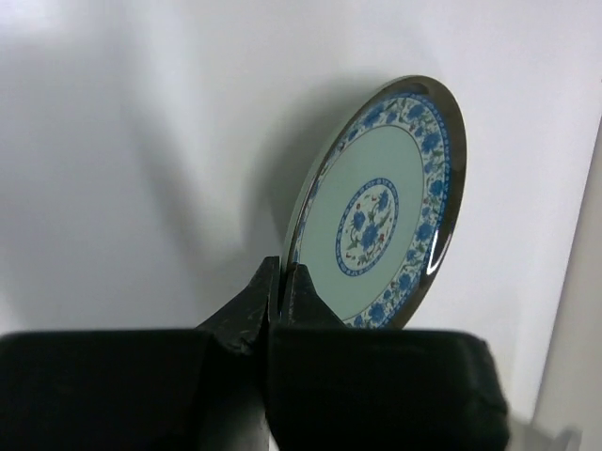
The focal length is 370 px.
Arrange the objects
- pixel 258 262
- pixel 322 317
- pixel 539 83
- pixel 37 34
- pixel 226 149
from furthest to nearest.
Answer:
pixel 539 83
pixel 258 262
pixel 226 149
pixel 37 34
pixel 322 317

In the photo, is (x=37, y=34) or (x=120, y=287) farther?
(x=120, y=287)

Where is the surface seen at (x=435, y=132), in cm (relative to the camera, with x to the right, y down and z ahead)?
(7.4, -5.3, 20.3)

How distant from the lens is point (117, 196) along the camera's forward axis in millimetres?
143

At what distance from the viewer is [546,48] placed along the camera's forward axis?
0.274m

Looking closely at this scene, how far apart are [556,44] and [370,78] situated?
0.193 metres

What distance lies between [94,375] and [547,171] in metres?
0.393

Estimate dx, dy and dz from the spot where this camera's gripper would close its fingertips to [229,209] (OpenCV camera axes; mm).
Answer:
(-27, -25, 21)

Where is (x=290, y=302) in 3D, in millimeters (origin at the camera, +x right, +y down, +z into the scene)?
(-3, 19, 99)

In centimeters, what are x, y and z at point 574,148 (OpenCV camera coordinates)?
(26.2, -7.7, 35.0)

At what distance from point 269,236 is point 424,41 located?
13.9 centimetres

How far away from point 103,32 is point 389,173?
0.139 metres

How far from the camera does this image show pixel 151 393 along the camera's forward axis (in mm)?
31

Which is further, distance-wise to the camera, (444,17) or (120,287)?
(444,17)

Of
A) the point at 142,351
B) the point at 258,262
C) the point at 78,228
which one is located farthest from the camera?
the point at 258,262

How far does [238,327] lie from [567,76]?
0.356 meters

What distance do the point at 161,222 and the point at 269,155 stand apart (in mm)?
57

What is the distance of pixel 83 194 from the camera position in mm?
136

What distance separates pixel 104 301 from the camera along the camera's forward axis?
15.2 cm

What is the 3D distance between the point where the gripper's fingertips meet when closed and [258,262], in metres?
0.041

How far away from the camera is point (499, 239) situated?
320 mm

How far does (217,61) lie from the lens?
0.486ft

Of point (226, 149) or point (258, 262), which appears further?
point (258, 262)

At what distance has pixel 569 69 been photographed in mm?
301

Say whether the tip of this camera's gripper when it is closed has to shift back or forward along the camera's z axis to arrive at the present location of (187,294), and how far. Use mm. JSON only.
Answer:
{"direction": "forward", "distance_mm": 22}

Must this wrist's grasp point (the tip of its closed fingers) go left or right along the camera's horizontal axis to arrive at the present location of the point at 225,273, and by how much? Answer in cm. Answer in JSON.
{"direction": "left", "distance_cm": 3.1}

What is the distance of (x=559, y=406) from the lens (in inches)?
20.40
